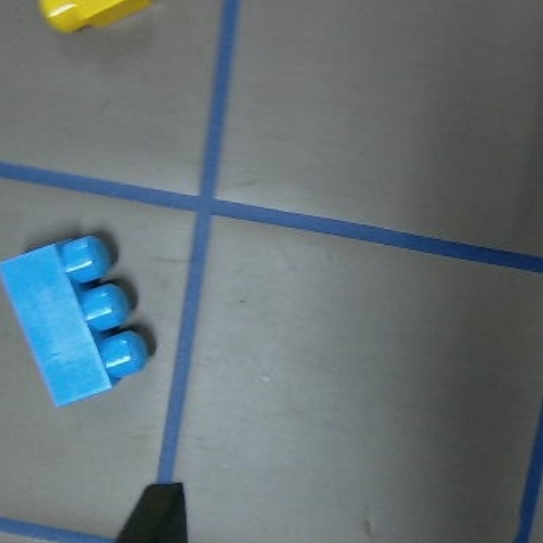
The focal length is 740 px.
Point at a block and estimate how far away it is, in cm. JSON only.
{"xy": [70, 314], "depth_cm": 44.6}
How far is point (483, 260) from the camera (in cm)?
47.3
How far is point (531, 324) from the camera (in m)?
0.48
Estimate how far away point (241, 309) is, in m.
0.48
